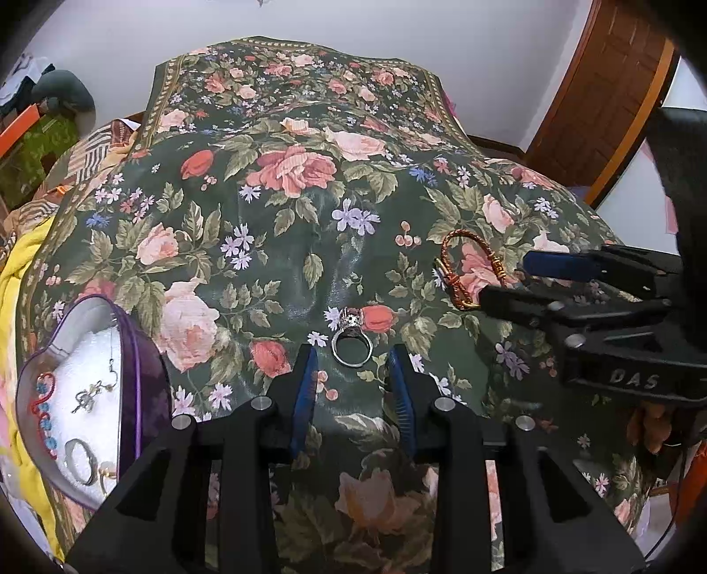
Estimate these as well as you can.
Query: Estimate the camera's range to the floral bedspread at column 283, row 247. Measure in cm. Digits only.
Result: 15.4
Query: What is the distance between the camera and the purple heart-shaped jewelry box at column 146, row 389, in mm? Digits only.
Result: 80
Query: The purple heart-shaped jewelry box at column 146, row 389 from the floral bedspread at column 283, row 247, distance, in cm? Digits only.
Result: 10.7
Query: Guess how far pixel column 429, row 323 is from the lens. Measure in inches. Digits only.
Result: 6.1
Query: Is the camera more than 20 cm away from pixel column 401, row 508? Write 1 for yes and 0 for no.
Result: 0
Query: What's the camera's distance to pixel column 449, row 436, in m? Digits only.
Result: 0.062
